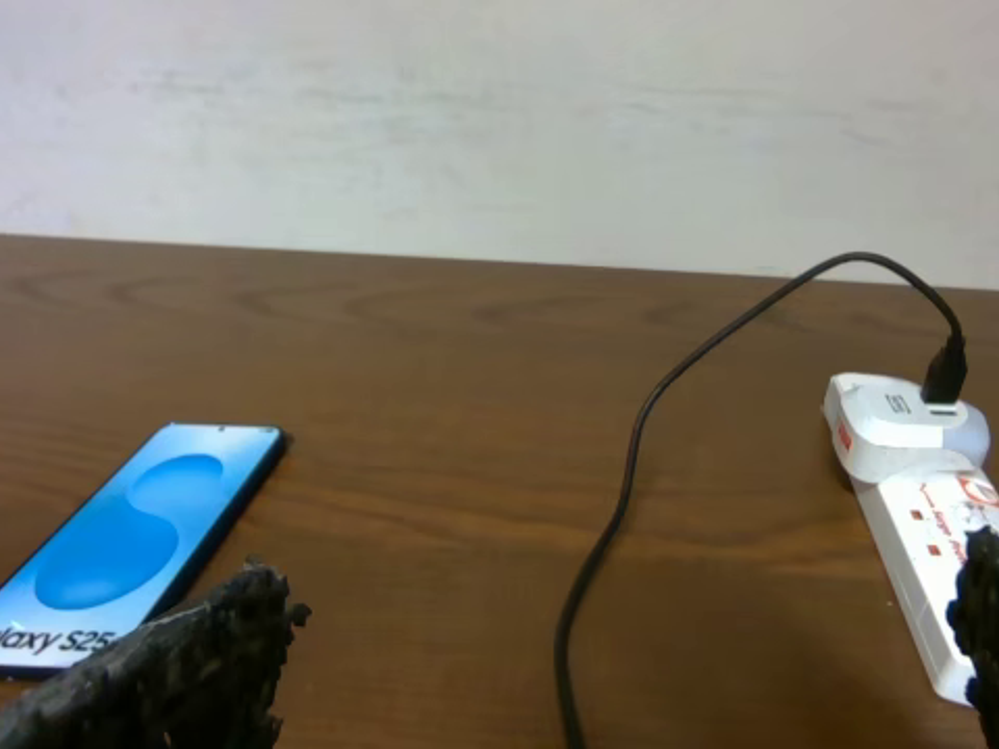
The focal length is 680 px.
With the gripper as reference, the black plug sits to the right.
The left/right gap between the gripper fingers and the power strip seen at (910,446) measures 5.8 inches right.
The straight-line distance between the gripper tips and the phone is 11.6 inches.
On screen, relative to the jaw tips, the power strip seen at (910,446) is higher.
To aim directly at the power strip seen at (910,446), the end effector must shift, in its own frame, down.
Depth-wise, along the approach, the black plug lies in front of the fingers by 8.9 inches.
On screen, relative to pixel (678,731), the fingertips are higher.
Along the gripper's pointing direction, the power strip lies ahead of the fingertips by 8.1 inches.
